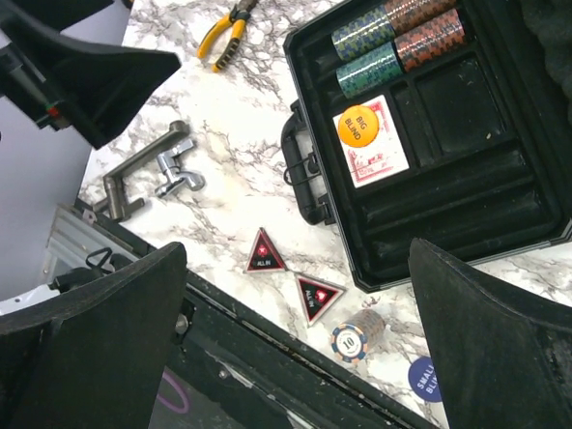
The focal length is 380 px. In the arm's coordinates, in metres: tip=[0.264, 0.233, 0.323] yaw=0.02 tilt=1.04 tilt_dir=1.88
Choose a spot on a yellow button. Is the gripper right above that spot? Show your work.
Yellow button: pixel (359, 125)
Where the gripper would land: (431, 241)
Error right in the image: about -0.066 m
Error up in the image: about 0.134 m
Image right, in the arm's axes = (cos(yaw), sin(yaw)) = (cos(0.02), sin(0.02)) = (1.000, 0.020)
Image up, in the arm's axes = (-sin(yaw), cos(yaw)) = (-0.020, 1.000)
Move = error right * image right + error up * image up = -0.066 * (1.000, 0.020) + 0.134 * (-0.020, 1.000) = (-0.069, 0.133) m
Goal = tip + move = (0.264, 0.233) + (-0.069, 0.133) = (0.195, 0.366) m
Length of the move = sqrt((-0.069)^2 + 0.133^2) = 0.150 m
Lined up (within 0.02 m)? 0.150 >= 0.02, so no
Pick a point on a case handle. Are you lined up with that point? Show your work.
Case handle: pixel (314, 212)
Where the gripper would land: (431, 241)
Error right in the image: about -0.129 m
Error up in the image: about 0.039 m
Image right, in the arm's axes = (cos(yaw), sin(yaw)) = (cos(0.02), sin(0.02)) = (1.000, 0.020)
Image up, in the arm's axes = (-sin(yaw), cos(yaw)) = (-0.020, 1.000)
Move = error right * image right + error up * image up = -0.129 * (1.000, 0.020) + 0.039 * (-0.020, 1.000) = (-0.130, 0.036) m
Goal = tip + move = (0.264, 0.233) + (-0.130, 0.036) = (0.134, 0.269) m
Length of the move = sqrt((-0.130)^2 + 0.036^2) = 0.135 m
Lined up (within 0.02 m)? 0.135 >= 0.02, so no
